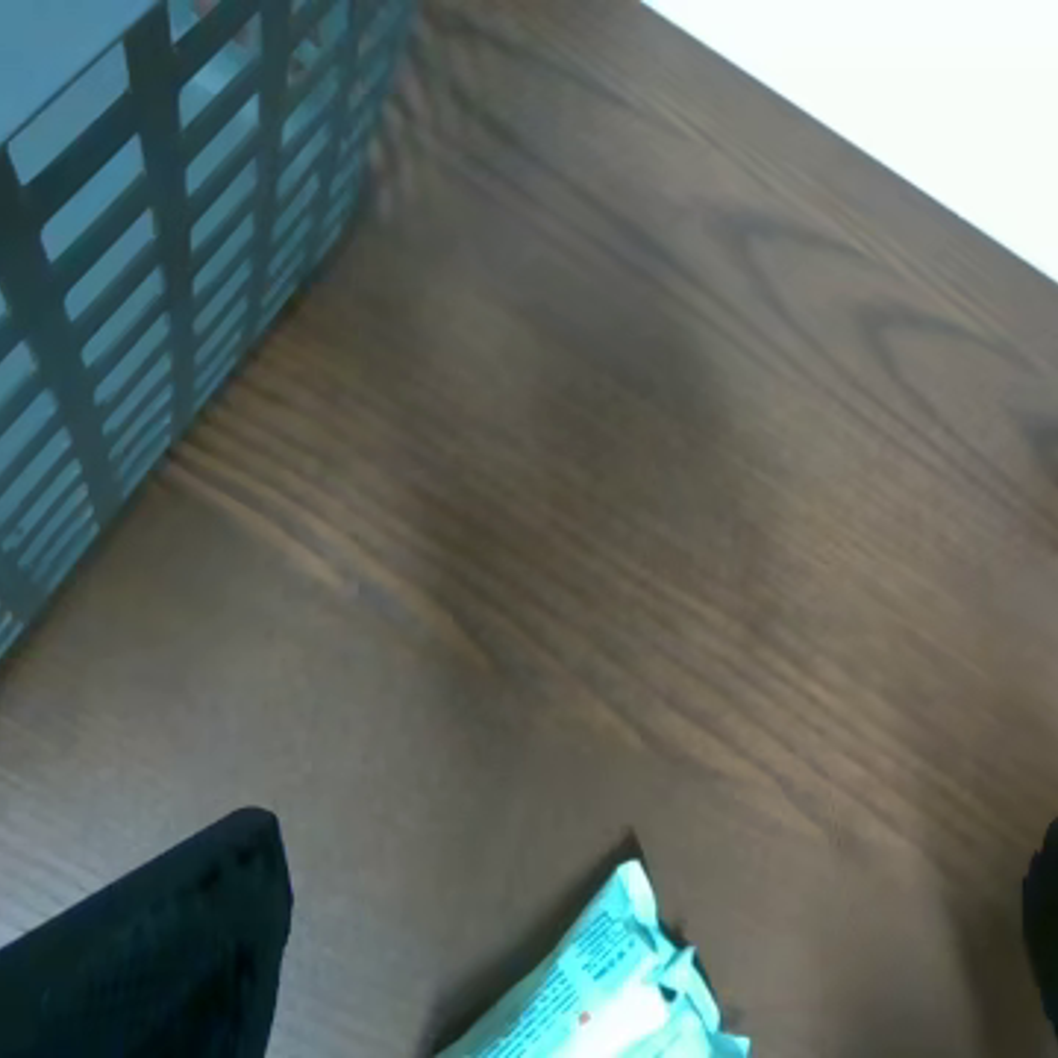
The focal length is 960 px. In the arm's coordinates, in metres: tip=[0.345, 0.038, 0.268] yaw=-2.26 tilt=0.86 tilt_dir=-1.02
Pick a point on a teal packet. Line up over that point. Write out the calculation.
Teal packet: pixel (618, 1000)
Going straight down, the gripper lands at: (368, 863)
Error right in the image ~ 0.087 m
Error up in the image ~ -0.044 m
Image right, in the arm's axes = (cos(yaw), sin(yaw)) = (cos(-2.26), sin(-2.26)) = (-0.636, -0.772)
Image up, in the arm's axes = (-sin(yaw), cos(yaw)) = (0.772, -0.636)
Move = error right * image right + error up * image up = 0.087 * (-0.636, -0.772) + (-0.044) * (0.772, -0.636) = (-0.089, -0.039) m
Goal = tip + move = (0.345, 0.038) + (-0.089, -0.039) = (0.256, -0.001) m
Length of the move = sqrt((-0.089)**2 + (-0.039)**2) = 0.097 m
Lined up already (within 0.02 m)? 0.097 >= 0.02, so no
